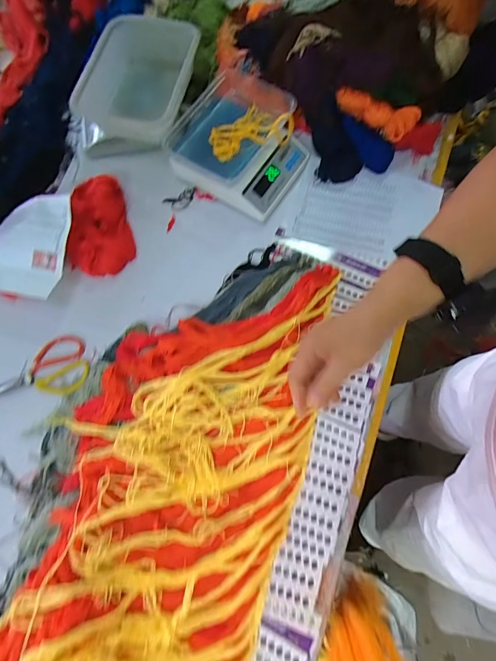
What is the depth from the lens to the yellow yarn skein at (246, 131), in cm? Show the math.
Edges: (208, 143), (293, 113)
True span across the line of sight ≈ 18.4 cm
Span in pixels = √((293 − 208)² + (143 − 113)²) = 90 px
Focal length ≈ 350 px
Depth = focal length × true span ÷ span in pixels = 350 × 18.4 ÷ 90 = 71.6 cm
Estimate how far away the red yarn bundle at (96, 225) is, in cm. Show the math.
Edges: (102, 174), (102, 277)
True span across the line of sight ≈ 21.7 cm
Span in pixels = 277 − 174 = 103 px
Depth = focal length × true span ÷ span in pixels = 350 × 21.7 ÷ 103 = 73.7 cm
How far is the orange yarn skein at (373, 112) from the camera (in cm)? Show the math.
Edges: (335, 97), (420, 119)
True span across the line of sight ≈ 18.1 cm
Span in pixels = √((420 − 335)² + (119 − 97)²) = 88 px
Depth = focal length × true span ÷ span in pixels = 350 × 18.1 ÷ 88 = 72.0 cm
